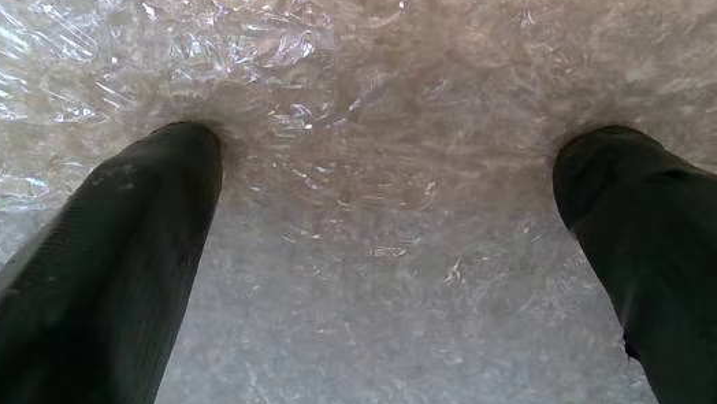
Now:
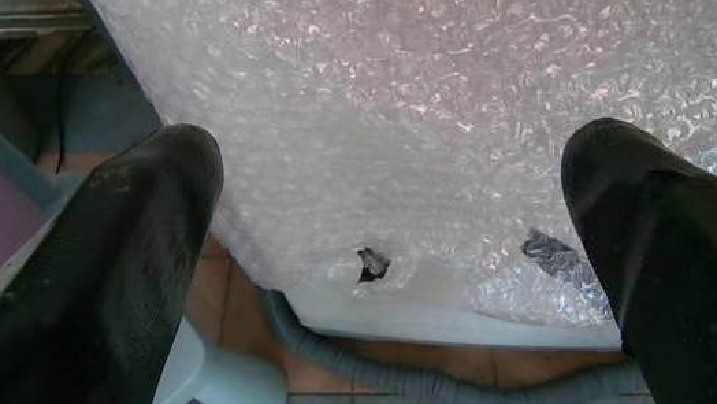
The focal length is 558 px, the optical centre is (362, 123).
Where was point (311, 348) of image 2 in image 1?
out of view
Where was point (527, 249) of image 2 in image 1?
out of view
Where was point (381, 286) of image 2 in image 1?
out of view
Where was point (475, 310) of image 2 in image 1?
out of view
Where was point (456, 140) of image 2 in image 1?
out of view
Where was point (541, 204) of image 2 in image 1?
out of view
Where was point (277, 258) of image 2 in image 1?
out of view
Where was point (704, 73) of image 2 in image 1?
out of view
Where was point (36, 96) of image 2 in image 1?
out of view
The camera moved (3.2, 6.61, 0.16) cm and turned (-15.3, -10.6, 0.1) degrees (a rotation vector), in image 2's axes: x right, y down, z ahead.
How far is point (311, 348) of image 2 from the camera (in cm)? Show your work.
Same point in image 1: out of view, so can't triangulate
Depth by eye ≈ 74.9 cm
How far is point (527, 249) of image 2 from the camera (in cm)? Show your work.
Same point in image 1: out of view, so can't triangulate
Depth by eye ≈ 25.8 cm
